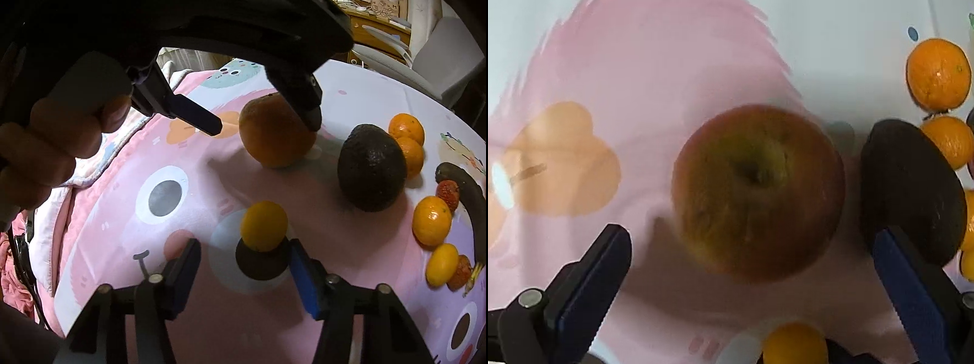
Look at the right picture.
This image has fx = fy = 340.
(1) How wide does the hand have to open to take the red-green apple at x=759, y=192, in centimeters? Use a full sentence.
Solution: To grasp the red-green apple at x=759, y=192, the gripper must open about 5.7 centimeters.
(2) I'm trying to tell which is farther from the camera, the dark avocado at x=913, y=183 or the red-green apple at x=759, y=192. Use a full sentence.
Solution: For the dark avocado at x=913, y=183 versus the red-green apple at x=759, y=192, the deeper object is the dark avocado.
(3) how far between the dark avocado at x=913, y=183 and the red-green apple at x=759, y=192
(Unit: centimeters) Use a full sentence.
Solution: The actual distance between the dark avocado at x=913, y=183 and the red-green apple at x=759, y=192 is close to 7.8 centimeters.
